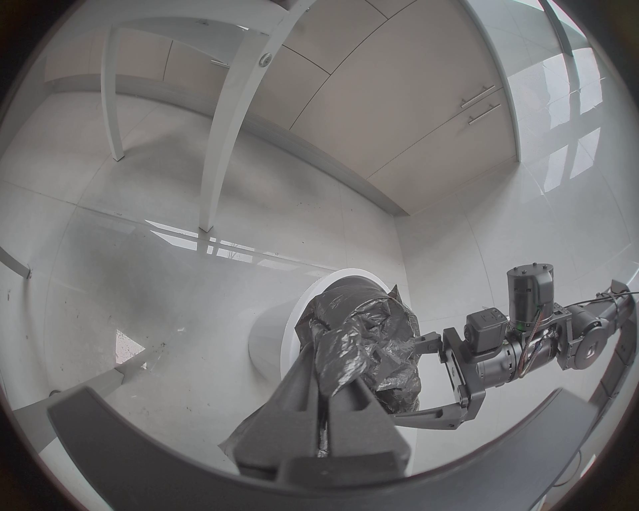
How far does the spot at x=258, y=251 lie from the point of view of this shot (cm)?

42.7

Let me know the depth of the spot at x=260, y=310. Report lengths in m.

0.377

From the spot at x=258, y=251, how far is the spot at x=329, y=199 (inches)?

15.5

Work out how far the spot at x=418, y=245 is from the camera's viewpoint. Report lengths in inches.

33.8

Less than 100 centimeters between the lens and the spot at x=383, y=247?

Yes

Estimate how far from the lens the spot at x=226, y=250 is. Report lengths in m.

0.374

